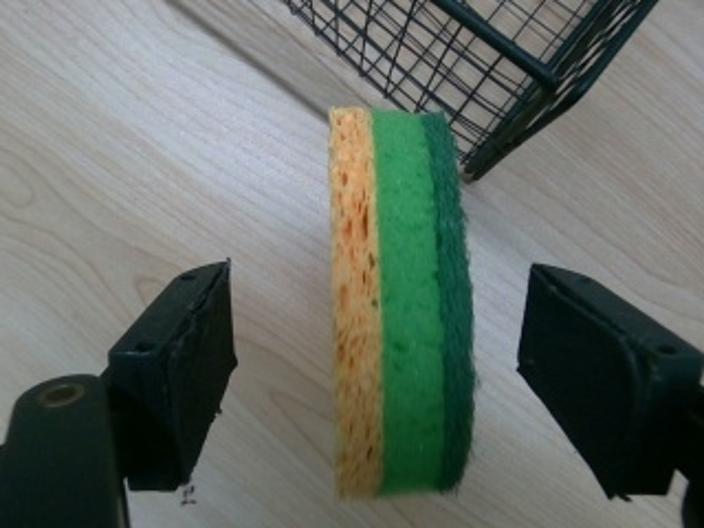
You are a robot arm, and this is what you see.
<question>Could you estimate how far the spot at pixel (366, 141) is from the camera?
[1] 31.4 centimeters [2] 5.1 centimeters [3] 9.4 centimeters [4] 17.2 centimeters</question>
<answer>3</answer>
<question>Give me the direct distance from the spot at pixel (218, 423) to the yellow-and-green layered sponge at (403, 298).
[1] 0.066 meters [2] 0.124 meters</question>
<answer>2</answer>
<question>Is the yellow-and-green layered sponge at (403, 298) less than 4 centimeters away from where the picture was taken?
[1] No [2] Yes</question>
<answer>1</answer>
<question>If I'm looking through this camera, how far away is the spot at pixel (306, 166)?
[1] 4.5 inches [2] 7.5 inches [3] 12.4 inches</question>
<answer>2</answer>
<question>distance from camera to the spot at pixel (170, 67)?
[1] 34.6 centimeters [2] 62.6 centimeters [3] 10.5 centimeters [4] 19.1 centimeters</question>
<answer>4</answer>
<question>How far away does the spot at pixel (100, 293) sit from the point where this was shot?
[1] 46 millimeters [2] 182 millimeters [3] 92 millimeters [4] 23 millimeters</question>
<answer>2</answer>
